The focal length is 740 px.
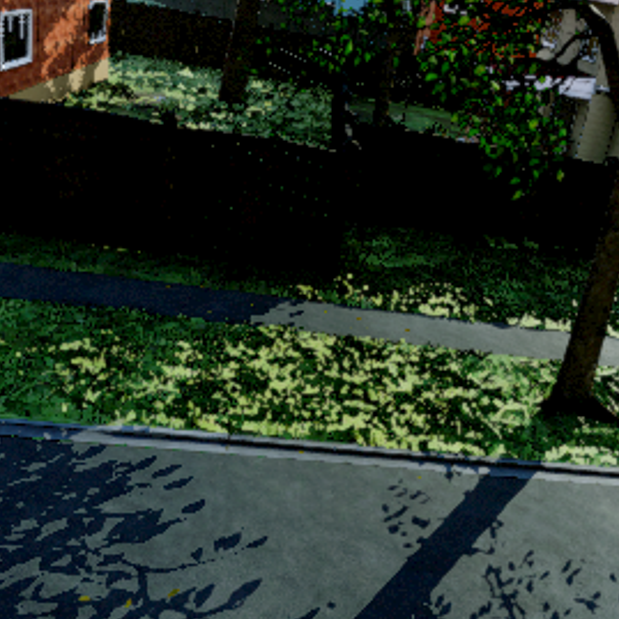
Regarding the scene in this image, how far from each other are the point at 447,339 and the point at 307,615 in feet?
20.2

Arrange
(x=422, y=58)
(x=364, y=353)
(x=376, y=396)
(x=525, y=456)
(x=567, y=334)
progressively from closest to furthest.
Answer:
(x=422, y=58)
(x=525, y=456)
(x=376, y=396)
(x=364, y=353)
(x=567, y=334)

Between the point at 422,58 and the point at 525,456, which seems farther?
the point at 525,456

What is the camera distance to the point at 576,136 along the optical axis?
24.8 metres

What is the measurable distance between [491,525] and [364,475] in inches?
63.7

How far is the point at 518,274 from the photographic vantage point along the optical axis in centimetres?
1524

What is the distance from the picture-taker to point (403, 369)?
1132cm

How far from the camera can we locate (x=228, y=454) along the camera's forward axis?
9.25 m

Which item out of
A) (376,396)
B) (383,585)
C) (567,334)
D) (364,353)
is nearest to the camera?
(383,585)

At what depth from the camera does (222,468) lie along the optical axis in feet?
29.5

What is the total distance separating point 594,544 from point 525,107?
5.04 metres

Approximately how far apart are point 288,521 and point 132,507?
1.61 metres

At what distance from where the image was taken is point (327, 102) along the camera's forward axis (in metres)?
31.7

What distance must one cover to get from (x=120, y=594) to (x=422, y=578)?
283cm

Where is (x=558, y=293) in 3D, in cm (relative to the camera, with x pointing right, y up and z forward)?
(522, 34, 1467)

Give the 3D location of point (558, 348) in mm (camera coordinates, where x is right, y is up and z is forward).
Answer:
(4427, -678, 12502)

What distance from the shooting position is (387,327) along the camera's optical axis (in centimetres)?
1247

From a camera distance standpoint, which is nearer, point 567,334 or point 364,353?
point 364,353

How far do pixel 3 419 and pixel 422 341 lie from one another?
19.9 feet

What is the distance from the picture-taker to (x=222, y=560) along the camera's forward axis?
769 centimetres

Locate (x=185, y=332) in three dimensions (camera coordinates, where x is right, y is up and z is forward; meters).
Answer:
(-1.74, -0.29, 11.59)

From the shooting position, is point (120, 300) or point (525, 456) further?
point (120, 300)

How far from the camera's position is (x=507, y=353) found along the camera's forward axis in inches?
477
